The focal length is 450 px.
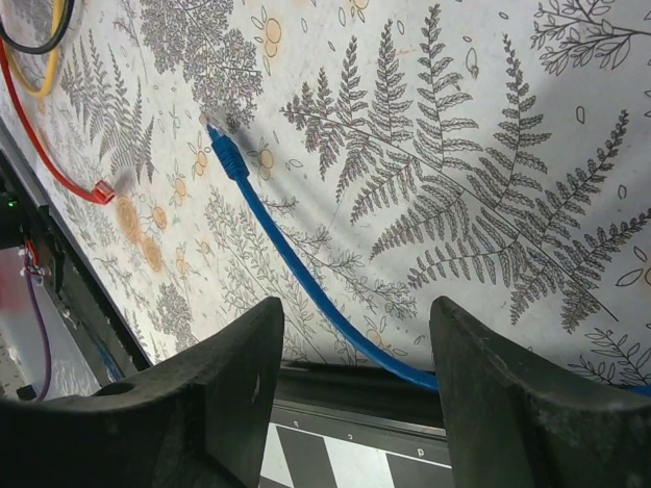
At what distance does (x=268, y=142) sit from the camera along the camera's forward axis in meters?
0.231

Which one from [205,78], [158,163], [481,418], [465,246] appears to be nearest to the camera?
[481,418]

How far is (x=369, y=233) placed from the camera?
0.198 m

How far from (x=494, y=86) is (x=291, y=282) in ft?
0.473

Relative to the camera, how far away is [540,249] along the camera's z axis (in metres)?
0.146

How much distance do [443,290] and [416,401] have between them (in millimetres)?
45

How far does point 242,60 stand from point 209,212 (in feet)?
0.317

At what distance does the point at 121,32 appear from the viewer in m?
0.306

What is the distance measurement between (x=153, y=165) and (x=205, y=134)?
0.073 metres

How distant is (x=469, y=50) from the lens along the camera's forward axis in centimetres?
14.7

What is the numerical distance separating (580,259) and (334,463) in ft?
0.434

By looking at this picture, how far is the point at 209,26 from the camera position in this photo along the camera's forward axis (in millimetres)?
241

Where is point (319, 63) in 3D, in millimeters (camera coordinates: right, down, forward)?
(-2, -77, 195)

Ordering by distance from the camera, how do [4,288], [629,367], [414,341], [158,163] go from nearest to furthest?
[629,367] < [414,341] < [158,163] < [4,288]

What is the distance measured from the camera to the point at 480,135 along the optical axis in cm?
15.2

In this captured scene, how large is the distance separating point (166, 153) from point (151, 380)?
251mm

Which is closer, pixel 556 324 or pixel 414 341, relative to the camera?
pixel 556 324

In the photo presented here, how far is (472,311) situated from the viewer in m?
0.171

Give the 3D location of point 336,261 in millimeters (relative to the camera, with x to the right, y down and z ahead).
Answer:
(6, 9, 217)

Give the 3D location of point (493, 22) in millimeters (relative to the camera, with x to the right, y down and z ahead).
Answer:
(53, -71, 140)

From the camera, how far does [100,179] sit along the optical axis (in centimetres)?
39.4

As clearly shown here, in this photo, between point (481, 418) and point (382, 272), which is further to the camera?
point (382, 272)

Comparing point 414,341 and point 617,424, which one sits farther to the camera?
point 414,341
